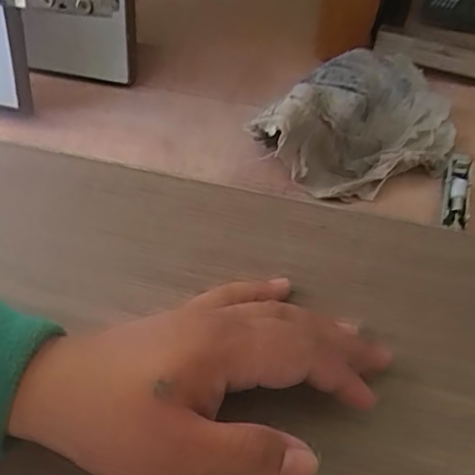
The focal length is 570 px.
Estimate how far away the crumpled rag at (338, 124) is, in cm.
42.8
